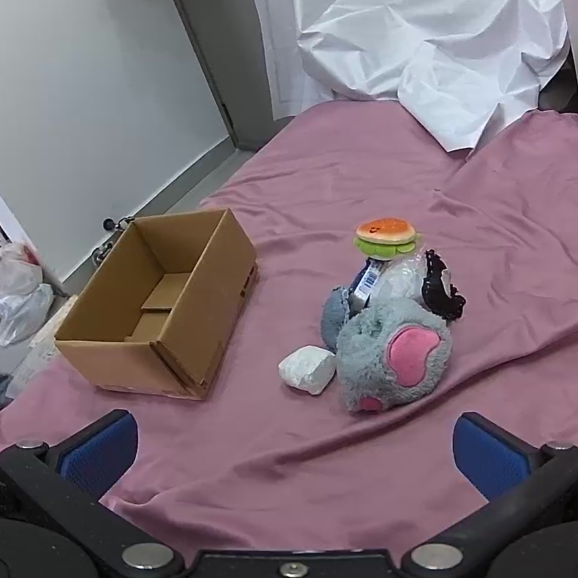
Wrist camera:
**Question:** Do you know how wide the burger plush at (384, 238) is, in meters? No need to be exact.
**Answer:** 0.06

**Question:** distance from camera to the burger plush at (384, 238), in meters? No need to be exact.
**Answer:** 0.45

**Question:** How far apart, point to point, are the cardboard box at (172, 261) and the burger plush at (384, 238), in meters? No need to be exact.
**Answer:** 0.31

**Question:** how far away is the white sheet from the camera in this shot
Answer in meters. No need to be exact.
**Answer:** 0.88

